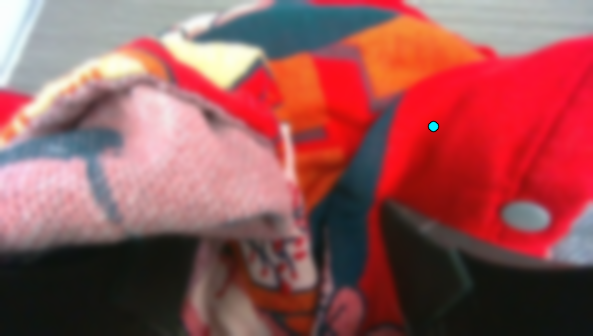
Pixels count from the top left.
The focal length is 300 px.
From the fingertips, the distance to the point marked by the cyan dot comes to 7 cm.
